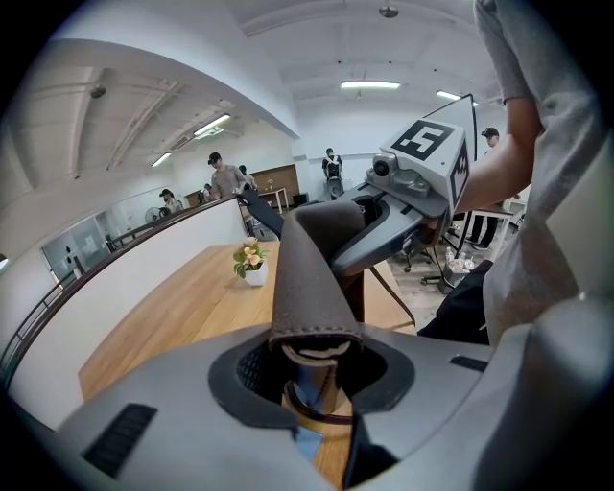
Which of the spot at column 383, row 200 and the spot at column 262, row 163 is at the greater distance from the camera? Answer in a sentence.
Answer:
The spot at column 262, row 163 is further.
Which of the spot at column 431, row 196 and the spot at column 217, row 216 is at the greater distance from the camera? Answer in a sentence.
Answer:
The spot at column 217, row 216 is further.
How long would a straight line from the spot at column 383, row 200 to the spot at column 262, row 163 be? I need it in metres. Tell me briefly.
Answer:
Somewhere around 5.16m.
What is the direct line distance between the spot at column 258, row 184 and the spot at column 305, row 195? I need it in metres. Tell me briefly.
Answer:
1.73m or so.
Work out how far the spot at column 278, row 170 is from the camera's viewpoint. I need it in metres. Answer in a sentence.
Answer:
I'd estimate 4.38m.
